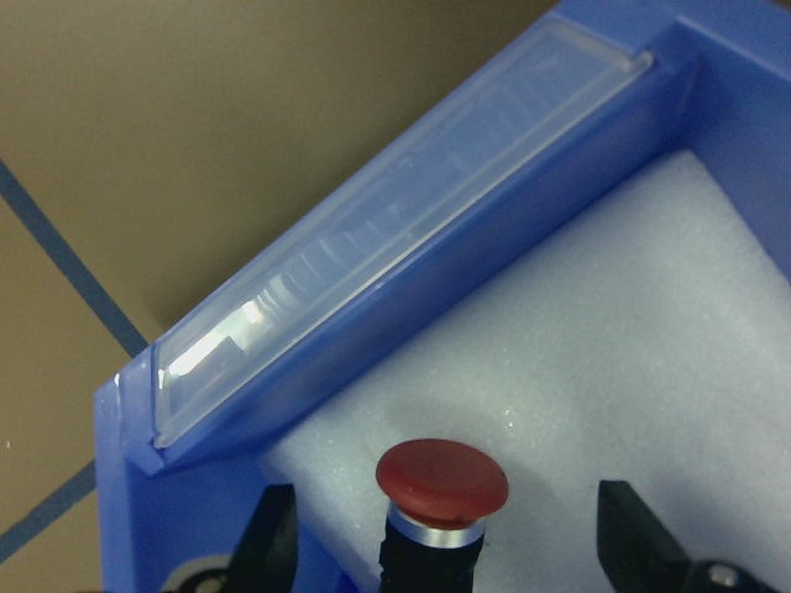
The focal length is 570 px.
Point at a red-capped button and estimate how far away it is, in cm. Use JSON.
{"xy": [440, 482], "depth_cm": 16.3}
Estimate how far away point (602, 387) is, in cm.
18.3
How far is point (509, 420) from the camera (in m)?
0.189
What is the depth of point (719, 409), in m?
0.180
